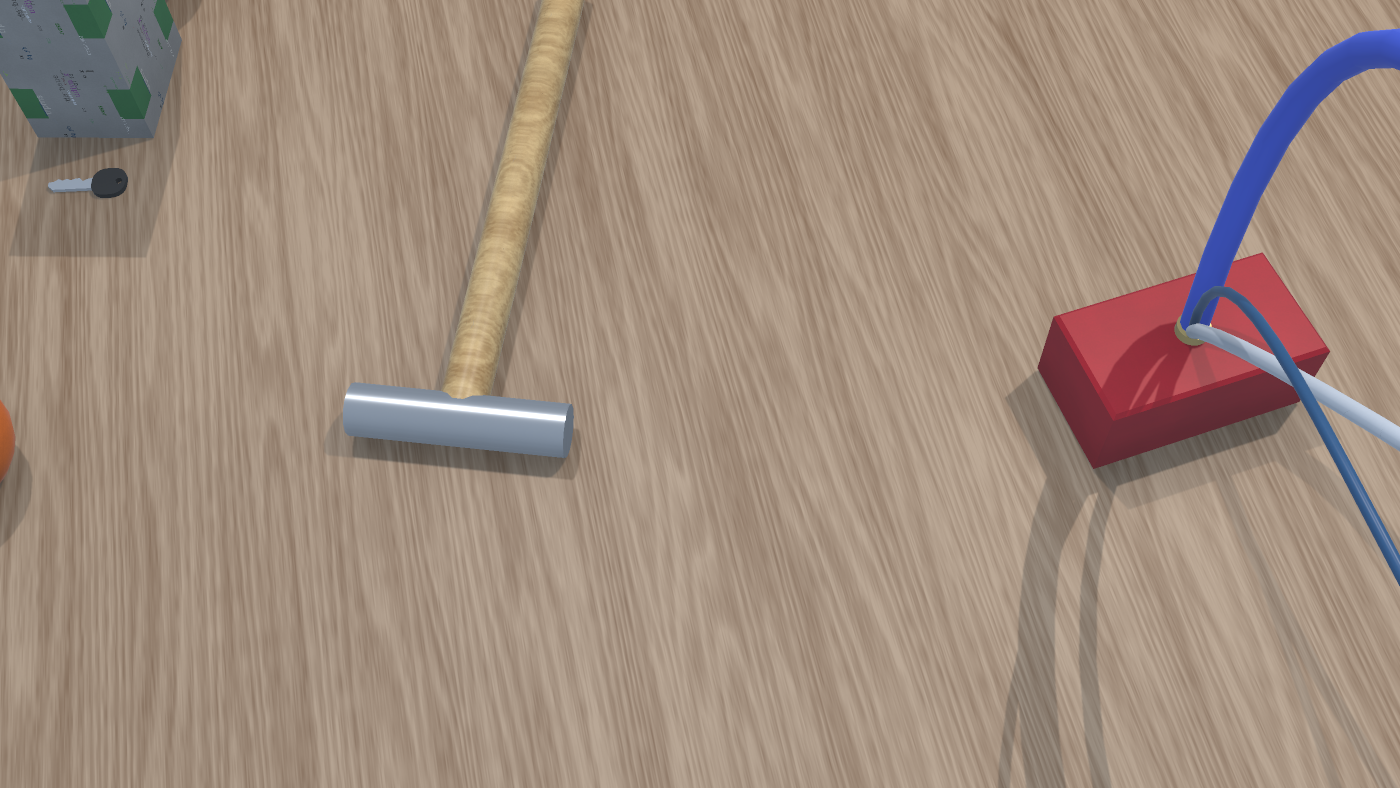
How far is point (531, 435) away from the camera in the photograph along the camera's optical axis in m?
0.728

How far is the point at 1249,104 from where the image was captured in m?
0.859

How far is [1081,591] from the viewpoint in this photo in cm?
70.3

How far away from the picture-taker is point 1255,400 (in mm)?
732

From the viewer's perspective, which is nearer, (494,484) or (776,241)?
(494,484)

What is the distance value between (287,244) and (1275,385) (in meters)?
0.519

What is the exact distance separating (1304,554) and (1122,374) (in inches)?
4.81

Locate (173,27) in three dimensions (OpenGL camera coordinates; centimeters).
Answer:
(-31.2, 21.7, -89.0)

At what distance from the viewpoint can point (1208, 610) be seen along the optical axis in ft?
2.285

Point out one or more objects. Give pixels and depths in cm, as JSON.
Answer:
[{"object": "hammer", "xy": [491, 289], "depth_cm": 77.1}]

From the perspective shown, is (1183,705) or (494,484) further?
(494,484)

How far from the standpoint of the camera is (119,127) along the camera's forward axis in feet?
2.807

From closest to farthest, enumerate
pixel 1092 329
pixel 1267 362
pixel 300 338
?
pixel 1267 362 → pixel 1092 329 → pixel 300 338

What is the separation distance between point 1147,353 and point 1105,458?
2.18 inches

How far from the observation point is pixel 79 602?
71.1 centimetres

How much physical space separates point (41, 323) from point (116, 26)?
16.5 cm

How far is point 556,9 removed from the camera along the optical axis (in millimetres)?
876

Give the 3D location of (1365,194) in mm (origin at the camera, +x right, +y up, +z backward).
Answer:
(365, 110, -823)
